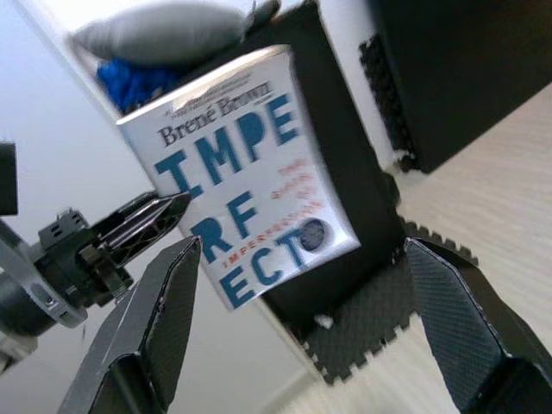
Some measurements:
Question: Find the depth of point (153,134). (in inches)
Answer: Point (153,134) lies at roughly 9.1 inches from the camera.

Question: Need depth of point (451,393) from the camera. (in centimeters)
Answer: From the viewpoint of this photo, point (451,393) is 8.5 centimeters away.

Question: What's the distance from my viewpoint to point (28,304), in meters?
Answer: Point (28,304) sits 0.218 meters from the camera.

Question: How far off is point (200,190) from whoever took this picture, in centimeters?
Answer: The distance between the lens and point (200,190) is 25.0 centimeters.

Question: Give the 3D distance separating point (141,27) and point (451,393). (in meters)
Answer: The distance from point (141,27) to point (451,393) is 0.750 meters.

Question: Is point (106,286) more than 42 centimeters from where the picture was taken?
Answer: no

